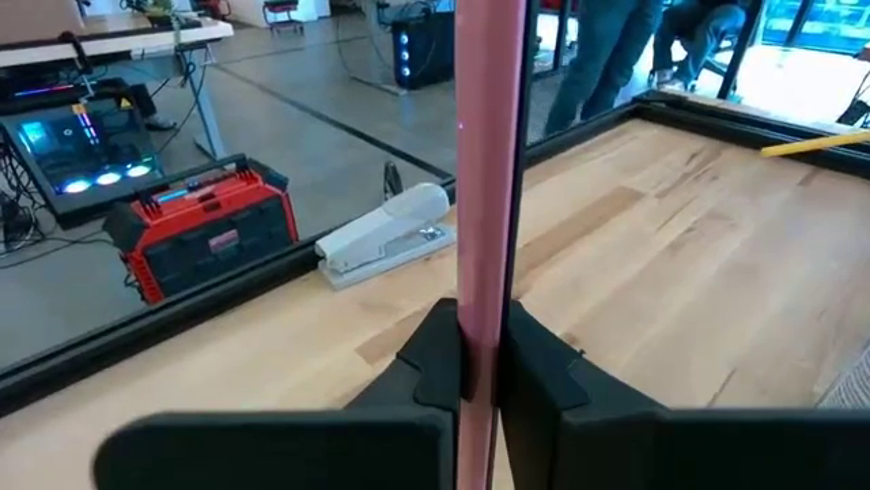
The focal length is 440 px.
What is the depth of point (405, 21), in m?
3.365
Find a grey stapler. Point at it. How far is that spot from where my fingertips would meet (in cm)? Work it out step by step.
Where the fingertips would meet: at (479, 326), depth: about 11.0 cm
Grey stapler: at (400, 233), depth: about 36.9 cm
Ahead = object depth - fingertip depth = 36.9 - 11.0 = 25.9 cm
Right of the fingertips: about -4.2 cm
Down from the fingertips: about -3.2 cm
Distance = sqrt(ahead^2 + right^2 + down^2) = sqrt(25.9^2 + (-4.2)^2 + (-3.2)^2) = 26.4 cm
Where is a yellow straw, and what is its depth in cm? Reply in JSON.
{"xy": [817, 143], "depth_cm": 51.0}
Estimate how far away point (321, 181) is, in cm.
234.6
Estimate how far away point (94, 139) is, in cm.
202.6
